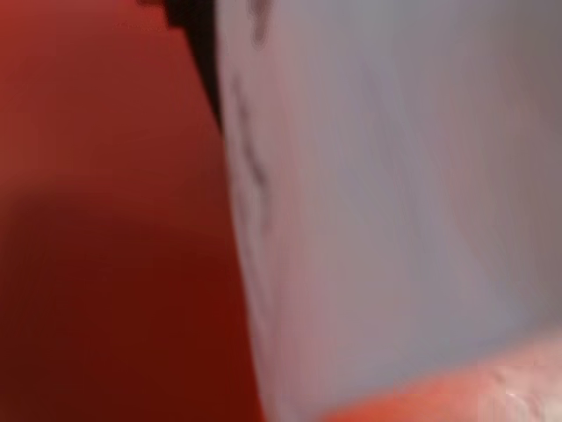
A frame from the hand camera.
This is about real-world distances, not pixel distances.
dist the spot at [82, 286] to the spot at [205, 288] ... 23 millimetres
distance between the spot at [138, 362] and the spot at [74, 25] ... 84 millimetres
distant one of the spot at [205, 288], the spot at [8, 25] ... the spot at [8, 25]
measured depth of the spot at [34, 159] ... 114 millimetres
the spot at [34, 159] distance from the spot at [8, 25] ... 42 millimetres
the spot at [82, 286] camera depth ... 101 millimetres
which farther the spot at [161, 129] or the spot at [138, 362] ... the spot at [161, 129]
